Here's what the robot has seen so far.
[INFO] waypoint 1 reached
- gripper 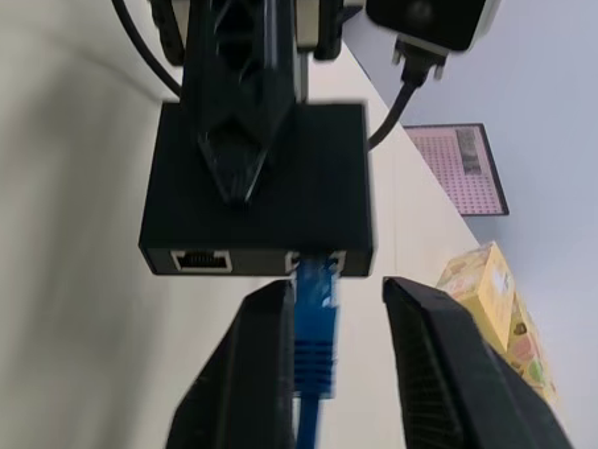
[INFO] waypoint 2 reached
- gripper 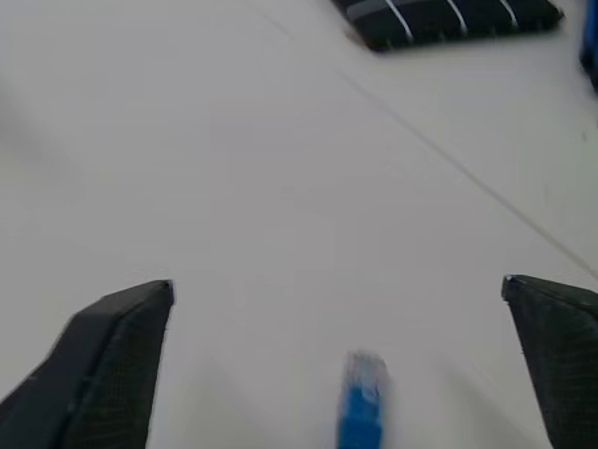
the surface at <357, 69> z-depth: 26.8 cm.
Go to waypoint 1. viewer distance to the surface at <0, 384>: 14.8 cm.
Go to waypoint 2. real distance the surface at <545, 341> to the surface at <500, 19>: 26.3 cm.
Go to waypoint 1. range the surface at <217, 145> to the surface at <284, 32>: 3.3 cm.
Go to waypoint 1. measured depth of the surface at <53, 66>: 21.2 cm.
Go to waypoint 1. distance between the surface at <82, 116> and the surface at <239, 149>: 12.0 cm.
